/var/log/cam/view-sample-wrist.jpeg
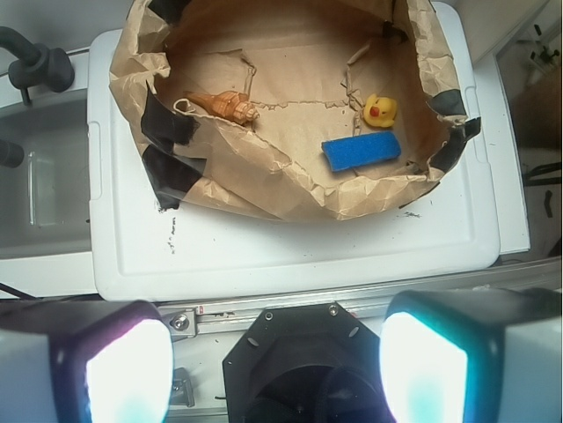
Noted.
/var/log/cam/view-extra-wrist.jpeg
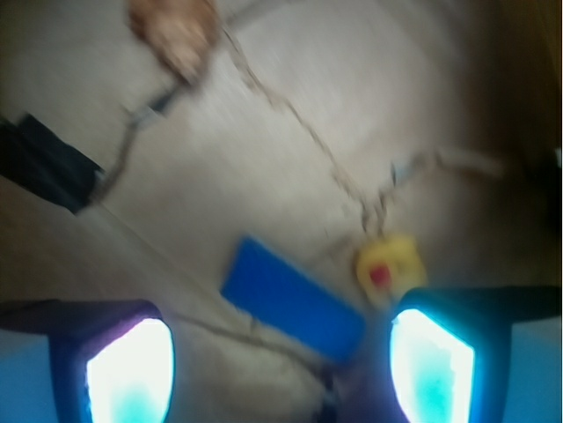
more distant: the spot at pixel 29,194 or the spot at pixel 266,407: the spot at pixel 266,407
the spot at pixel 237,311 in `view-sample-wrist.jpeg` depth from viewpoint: 28.8cm
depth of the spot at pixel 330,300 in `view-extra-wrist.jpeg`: 13.0cm
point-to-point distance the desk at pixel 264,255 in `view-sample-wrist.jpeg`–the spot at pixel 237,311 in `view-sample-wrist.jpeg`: 6.2cm
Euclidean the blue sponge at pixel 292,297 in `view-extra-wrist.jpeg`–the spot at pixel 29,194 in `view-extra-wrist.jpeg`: 13.0cm
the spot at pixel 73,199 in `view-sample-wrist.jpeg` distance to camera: 32.0cm
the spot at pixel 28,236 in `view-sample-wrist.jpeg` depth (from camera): 31.7cm
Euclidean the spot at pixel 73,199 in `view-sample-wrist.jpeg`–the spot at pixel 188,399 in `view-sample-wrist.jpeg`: 24.8cm
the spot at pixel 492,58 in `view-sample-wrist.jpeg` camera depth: 28.3cm
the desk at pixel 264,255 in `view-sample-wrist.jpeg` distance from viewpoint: 29.2cm
